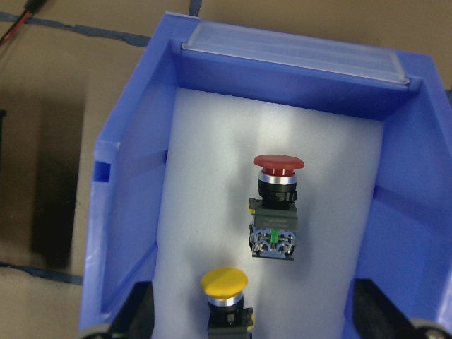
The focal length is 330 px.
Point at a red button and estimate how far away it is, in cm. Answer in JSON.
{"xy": [277, 165], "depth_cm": 24.0}
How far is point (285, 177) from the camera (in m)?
0.243
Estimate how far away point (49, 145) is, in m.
0.312
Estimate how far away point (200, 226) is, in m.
0.282
